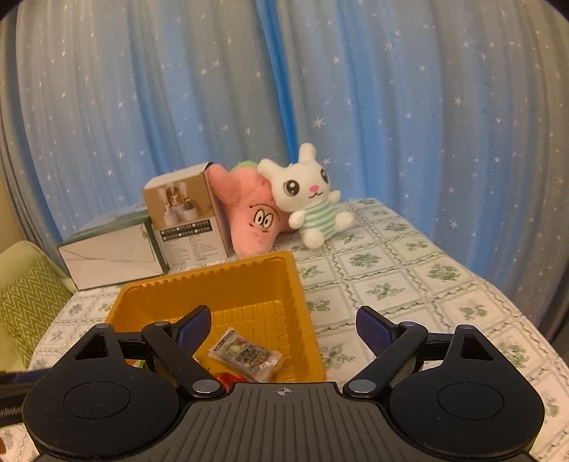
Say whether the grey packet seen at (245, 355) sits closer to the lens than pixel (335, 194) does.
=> Yes.
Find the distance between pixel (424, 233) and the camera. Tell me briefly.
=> Close to 769 mm.
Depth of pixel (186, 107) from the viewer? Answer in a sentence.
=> It's roughly 660 mm from the lens.
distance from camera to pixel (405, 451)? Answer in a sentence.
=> I'd say 35 mm.
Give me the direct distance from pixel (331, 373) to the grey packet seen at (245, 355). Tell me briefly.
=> Roughly 98 mm.
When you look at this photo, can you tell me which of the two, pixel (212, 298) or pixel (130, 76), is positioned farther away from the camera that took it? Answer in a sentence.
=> It's pixel (130, 76).
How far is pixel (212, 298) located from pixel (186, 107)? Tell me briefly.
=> 586 mm or so.
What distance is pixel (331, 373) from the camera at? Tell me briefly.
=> Somewhere near 263 mm.
